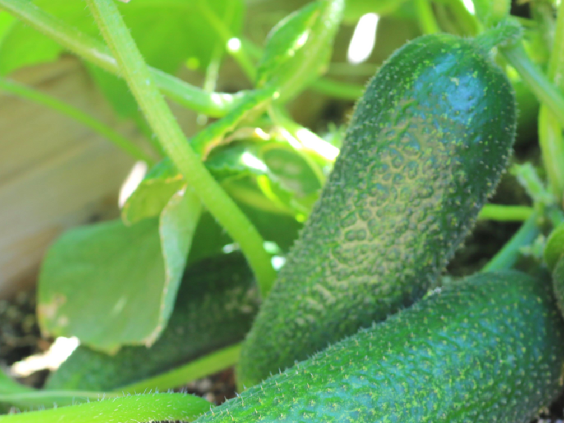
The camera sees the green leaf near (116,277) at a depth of 35.6cm.
